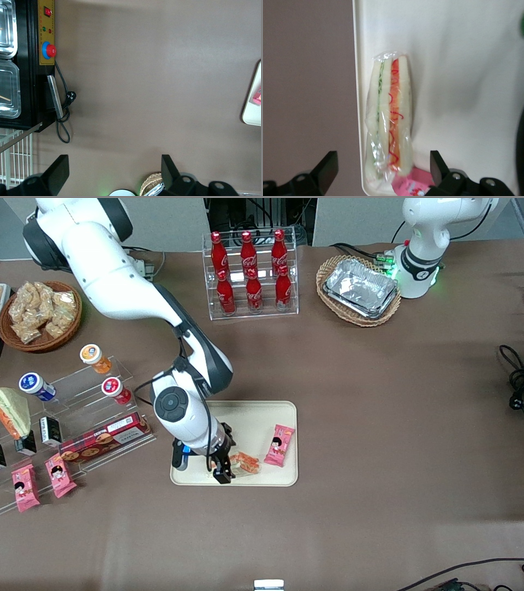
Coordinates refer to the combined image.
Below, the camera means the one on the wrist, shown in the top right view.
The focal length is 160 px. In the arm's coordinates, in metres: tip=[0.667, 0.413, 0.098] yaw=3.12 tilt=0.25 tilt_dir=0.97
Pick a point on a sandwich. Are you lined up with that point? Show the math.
Sandwich: pixel (389, 130)
Spot straight below the gripper: (390, 136)
Gap right in the image ≈ -0.001 m
Gap up in the image ≈ 0.006 m
Image right, in the arm's axes = (cos(yaw), sin(yaw)) = (cos(3.12), sin(3.12)) = (-1.000, 0.022)
Image up, in the arm's axes = (-sin(yaw), cos(yaw)) = (-0.022, -1.000)
Move = gap right × image right + gap up × image up = -0.001 × (-1.000, 0.022) + 0.006 × (-0.022, -1.000) = (0.001, -0.006) m
Goal = tip + move = (0.667, 0.413) + (0.001, -0.006) = (0.668, 0.407) m
Length of the move = √(0.001² + (-0.006)²) = 0.006 m
Lined up (within 0.02 m)? 0.006 < 0.02, so yes
